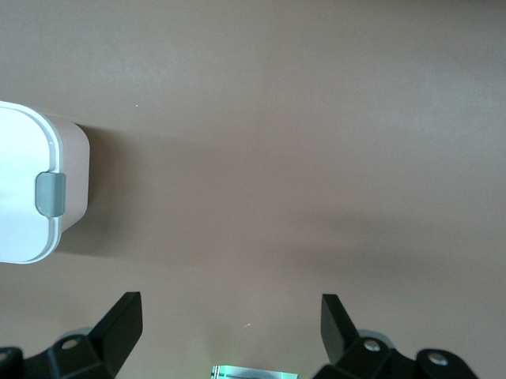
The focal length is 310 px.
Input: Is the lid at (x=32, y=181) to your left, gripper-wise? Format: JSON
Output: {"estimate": true}
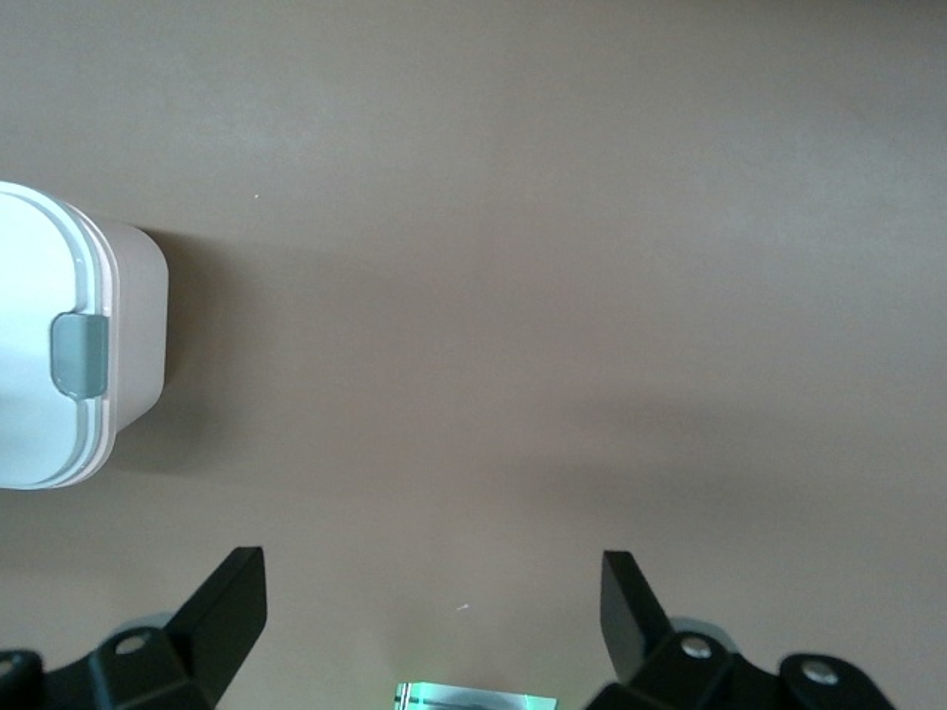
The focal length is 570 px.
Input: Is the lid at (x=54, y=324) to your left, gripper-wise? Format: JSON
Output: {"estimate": true}
